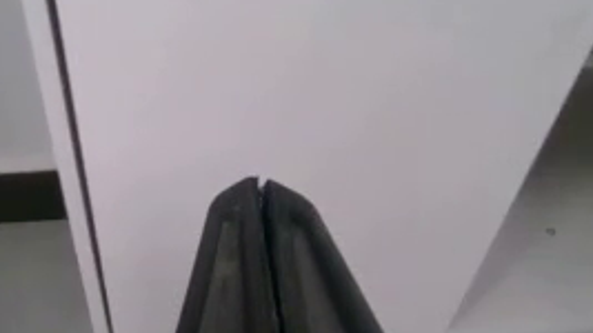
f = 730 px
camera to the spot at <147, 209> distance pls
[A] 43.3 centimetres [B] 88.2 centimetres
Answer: A
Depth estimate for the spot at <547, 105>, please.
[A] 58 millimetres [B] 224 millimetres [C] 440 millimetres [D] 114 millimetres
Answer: C
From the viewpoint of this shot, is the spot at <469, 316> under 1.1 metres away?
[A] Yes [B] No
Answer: A
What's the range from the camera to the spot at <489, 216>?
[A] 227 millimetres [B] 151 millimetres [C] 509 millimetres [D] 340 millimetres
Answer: C
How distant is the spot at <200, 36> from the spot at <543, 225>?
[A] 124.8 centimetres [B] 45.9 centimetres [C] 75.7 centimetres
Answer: B
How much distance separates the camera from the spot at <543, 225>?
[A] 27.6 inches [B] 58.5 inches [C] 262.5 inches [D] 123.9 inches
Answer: A
